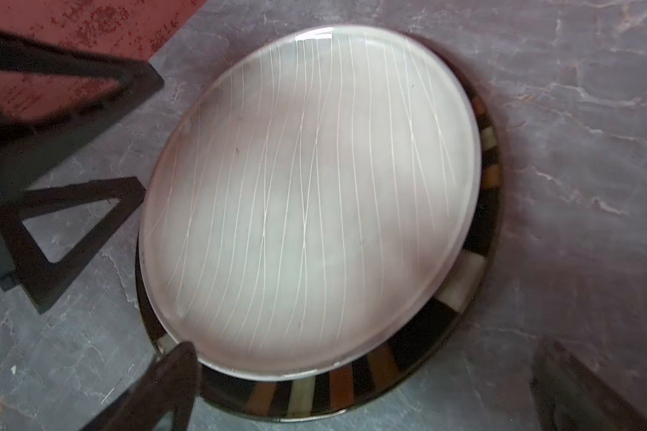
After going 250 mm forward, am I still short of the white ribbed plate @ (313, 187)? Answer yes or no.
No.

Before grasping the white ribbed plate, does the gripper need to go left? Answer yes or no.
Yes.

